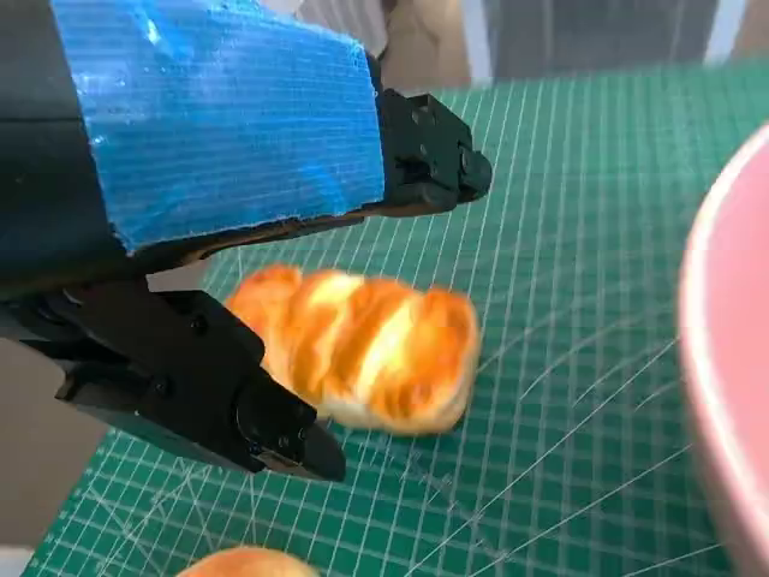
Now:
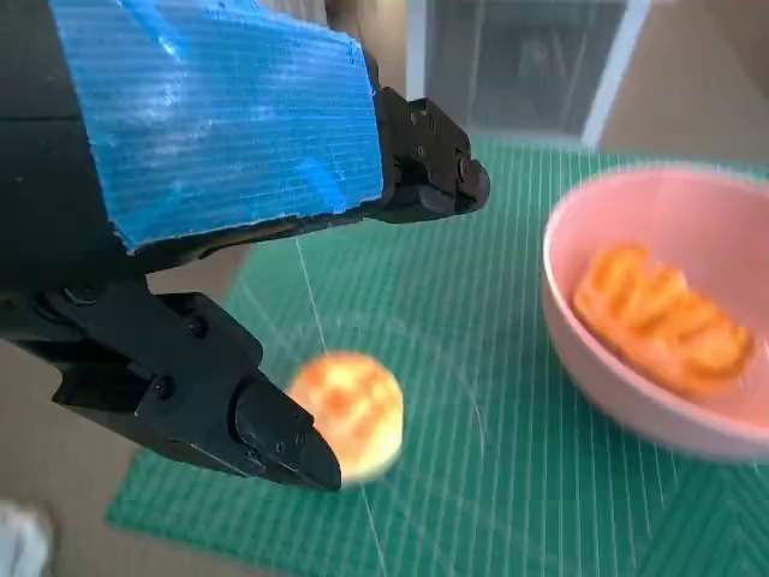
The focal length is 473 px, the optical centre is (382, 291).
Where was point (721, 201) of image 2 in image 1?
out of view
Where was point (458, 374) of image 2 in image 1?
[491, 562]
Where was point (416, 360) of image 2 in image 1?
[406, 524]
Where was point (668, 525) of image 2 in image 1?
out of view
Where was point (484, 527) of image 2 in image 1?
out of view
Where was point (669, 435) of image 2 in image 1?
out of view
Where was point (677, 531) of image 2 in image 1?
out of view
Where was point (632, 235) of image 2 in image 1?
out of view
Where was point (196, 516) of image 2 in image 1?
out of view
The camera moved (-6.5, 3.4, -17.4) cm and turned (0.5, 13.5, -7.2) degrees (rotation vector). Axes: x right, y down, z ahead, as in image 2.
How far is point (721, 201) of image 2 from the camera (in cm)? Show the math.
Same point in image 1: out of view, so can't triangulate
Estimated depth ≈ 30.8 cm
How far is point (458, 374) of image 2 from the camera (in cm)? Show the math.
Same point in image 1: (491, 562)
Lens distortion: small
Without the rotation = (491, 562) rotated by (-0.5, -13.5, 7.2) degrees = (344, 567)
Disparity in y = 567 - 374 = 193 px
Pixels from centre = 567 - 291 = 276 px
Depth = (focal length * move down - pixels from centre * move ahead) / disparity = (473 * 3.4 - 276 * (-17.4)) / 193 = (1608.2 - (-4802.4)) / 193 = 6410.6 / 193 = 33.2 cm
